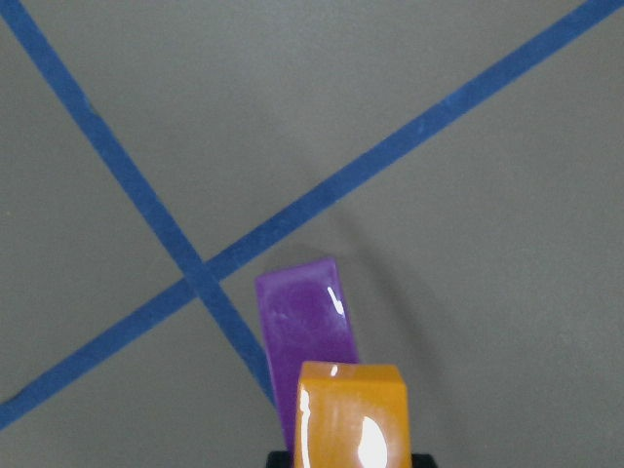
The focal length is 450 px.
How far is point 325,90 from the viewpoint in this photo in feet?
0.596

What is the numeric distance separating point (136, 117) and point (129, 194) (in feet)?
0.104

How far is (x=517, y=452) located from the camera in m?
0.183

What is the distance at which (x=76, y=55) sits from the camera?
184 mm

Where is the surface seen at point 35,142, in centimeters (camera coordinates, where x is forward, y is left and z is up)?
(18.6, 11.5, 3.7)

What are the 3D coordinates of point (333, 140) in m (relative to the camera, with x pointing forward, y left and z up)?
(0.182, -0.008, 0.037)

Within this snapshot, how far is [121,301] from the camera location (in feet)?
0.611

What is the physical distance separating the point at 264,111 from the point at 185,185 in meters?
0.044

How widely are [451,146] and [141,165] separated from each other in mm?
126

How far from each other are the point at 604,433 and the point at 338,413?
0.411 ft

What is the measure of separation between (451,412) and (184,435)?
0.362 ft

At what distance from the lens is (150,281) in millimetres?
186

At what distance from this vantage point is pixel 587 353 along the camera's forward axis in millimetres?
181

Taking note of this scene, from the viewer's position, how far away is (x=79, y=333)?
18.7 centimetres

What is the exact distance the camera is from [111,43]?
0.184m

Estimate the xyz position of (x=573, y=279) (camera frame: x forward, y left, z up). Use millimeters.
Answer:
(181, -104, -19)

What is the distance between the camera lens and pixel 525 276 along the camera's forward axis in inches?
7.13

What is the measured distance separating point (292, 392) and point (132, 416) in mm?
74
